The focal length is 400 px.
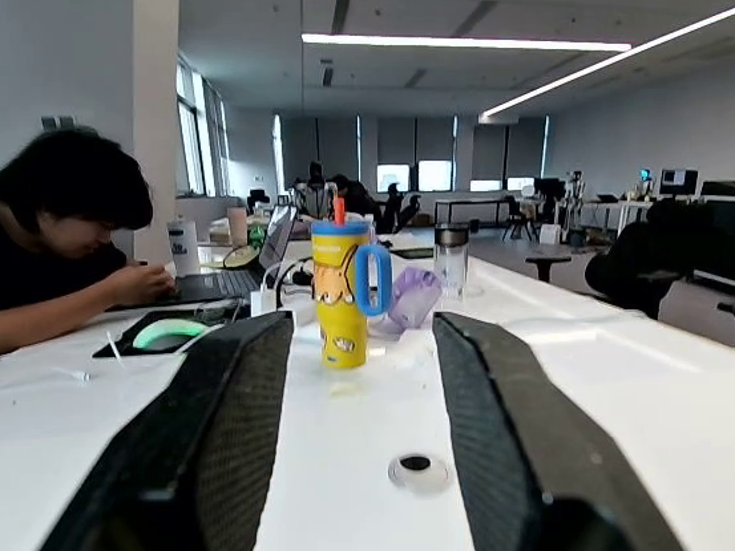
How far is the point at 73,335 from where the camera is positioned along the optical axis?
74.4cm

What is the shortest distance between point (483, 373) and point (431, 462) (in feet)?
1.11

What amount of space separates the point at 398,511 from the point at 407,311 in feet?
1.45

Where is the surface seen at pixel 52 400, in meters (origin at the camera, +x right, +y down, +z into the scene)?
(-0.399, 0.158, 0.495)

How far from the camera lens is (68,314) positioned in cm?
74.2

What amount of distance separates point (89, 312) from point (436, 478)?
0.75 meters

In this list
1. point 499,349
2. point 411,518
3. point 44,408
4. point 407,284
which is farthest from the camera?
point 407,284

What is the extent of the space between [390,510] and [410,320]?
0.44 metres

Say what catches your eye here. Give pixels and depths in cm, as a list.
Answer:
- yellow cup (343, 294): 56.6 cm
- metal grommet (415, 468): 35.9 cm

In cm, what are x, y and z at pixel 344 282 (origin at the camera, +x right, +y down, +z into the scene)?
(-3.2, 1.0, 56.2)

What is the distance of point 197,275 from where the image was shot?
1.23 m

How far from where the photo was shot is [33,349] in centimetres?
67.5

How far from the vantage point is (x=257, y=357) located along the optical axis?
2.90 inches

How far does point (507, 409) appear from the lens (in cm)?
6.0

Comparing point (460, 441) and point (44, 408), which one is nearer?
point (460, 441)

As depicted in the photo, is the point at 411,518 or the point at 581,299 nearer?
the point at 411,518

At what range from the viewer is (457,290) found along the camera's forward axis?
77.0 centimetres

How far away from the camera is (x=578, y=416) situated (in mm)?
61
